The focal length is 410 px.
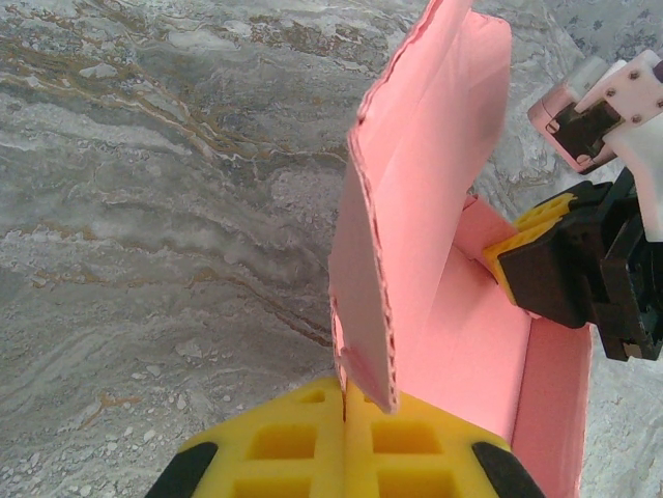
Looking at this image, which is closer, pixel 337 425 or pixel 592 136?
pixel 337 425

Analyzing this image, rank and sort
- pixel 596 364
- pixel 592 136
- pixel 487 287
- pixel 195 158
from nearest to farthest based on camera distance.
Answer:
pixel 592 136 → pixel 195 158 → pixel 487 287 → pixel 596 364

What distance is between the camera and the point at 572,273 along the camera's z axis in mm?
200

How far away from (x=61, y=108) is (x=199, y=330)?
11.9cm

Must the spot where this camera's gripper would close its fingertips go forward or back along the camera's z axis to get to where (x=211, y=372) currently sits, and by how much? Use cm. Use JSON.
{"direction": "forward", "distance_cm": 8.0}

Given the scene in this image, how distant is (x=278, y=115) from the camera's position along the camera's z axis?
9.59 inches

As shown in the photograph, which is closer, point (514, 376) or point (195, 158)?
point (195, 158)

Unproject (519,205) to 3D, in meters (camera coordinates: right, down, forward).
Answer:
(0.151, -0.036, 0.334)

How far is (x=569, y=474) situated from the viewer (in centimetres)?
20.1

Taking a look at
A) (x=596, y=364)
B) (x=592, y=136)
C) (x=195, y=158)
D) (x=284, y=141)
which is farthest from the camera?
(x=596, y=364)

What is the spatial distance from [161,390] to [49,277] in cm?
6.2

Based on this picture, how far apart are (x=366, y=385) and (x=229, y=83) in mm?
213

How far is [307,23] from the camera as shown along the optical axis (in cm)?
28.8

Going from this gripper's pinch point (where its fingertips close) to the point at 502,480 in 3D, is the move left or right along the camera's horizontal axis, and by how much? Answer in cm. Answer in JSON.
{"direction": "right", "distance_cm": 2.1}

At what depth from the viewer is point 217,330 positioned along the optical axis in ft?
0.593

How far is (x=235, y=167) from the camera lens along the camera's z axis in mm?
216

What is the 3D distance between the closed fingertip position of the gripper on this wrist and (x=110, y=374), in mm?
109

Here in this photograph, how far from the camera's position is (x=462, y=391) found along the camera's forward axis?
0.757 feet

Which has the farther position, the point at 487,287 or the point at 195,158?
the point at 487,287

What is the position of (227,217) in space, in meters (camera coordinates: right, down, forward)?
(-0.055, -0.016, 0.203)

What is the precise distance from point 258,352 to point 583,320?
165mm

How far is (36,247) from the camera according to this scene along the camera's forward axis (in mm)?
159

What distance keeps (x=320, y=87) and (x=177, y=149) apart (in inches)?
4.41

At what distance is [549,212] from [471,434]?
0.633ft

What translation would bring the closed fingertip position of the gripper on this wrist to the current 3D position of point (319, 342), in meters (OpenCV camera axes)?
(-0.010, 0.011, 0.110)

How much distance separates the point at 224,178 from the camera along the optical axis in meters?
0.210

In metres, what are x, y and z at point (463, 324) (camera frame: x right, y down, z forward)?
(0.077, 0.045, 0.247)
